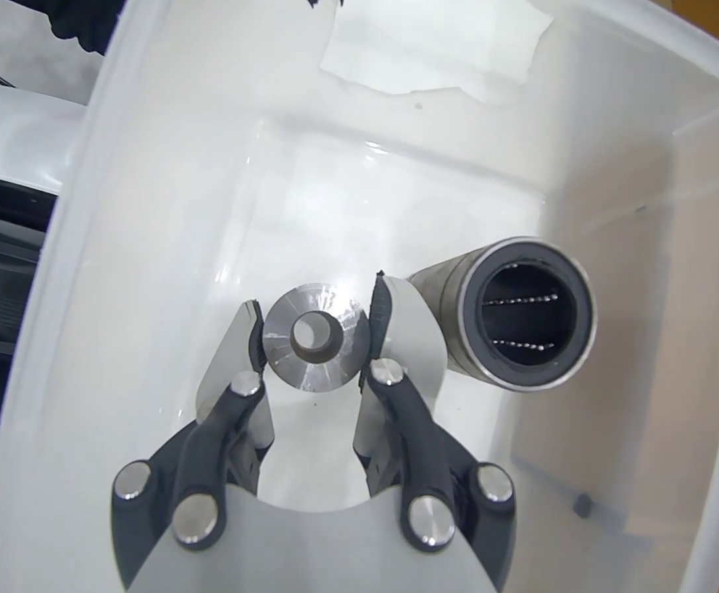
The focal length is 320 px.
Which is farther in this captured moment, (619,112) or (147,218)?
(619,112)

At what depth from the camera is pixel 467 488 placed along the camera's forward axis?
0.07 m

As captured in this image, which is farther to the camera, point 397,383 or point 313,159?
point 313,159

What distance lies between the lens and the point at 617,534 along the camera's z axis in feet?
0.36

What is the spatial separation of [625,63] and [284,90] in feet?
0.45

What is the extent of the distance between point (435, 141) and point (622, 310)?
0.12 meters

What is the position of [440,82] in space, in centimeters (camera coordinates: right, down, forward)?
(3.3, -8.7, 12.9)

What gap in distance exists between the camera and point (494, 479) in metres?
0.07

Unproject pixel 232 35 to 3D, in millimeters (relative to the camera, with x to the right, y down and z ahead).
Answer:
(-47, -99, 111)

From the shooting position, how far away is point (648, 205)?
132mm

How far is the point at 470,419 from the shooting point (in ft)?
0.57

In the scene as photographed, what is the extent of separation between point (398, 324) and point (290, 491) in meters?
0.11

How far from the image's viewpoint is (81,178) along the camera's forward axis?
6.4 cm

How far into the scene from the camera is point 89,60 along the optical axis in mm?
633

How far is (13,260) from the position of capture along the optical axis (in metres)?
0.38

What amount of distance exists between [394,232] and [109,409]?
148 mm

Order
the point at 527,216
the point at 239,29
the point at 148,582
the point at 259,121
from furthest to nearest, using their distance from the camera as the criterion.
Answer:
the point at 527,216 > the point at 259,121 > the point at 239,29 > the point at 148,582

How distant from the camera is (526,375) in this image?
0.10 meters

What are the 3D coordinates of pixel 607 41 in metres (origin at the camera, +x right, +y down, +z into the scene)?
(0.080, -0.081, 0.099)

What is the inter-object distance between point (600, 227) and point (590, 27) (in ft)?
0.29

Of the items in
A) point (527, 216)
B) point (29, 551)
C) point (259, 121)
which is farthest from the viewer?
point (527, 216)

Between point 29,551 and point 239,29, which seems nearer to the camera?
point 29,551

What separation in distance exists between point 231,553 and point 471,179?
0.19 m
